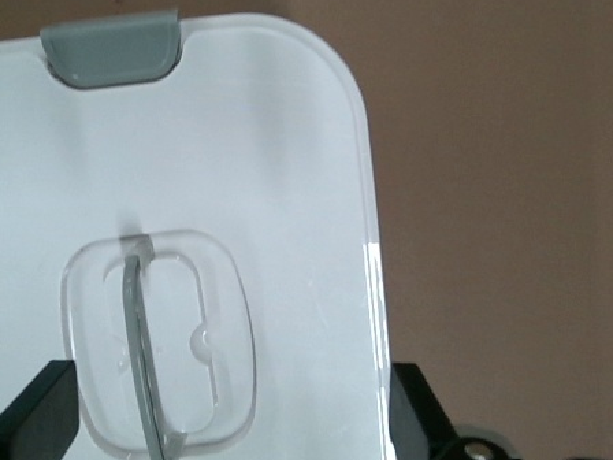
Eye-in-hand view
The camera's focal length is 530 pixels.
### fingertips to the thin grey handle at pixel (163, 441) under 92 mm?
No

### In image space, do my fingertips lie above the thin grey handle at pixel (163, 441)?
Yes

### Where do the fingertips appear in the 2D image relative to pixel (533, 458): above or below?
Above

